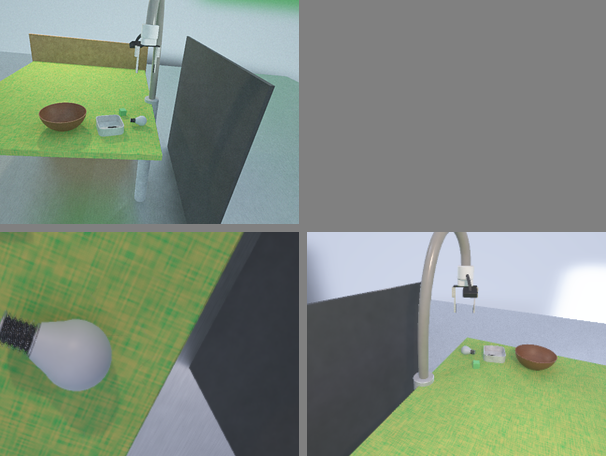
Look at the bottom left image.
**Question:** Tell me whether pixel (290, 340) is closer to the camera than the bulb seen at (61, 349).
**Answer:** no

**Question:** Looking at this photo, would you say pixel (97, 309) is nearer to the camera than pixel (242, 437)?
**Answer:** yes

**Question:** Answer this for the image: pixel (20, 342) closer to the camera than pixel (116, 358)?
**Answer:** yes

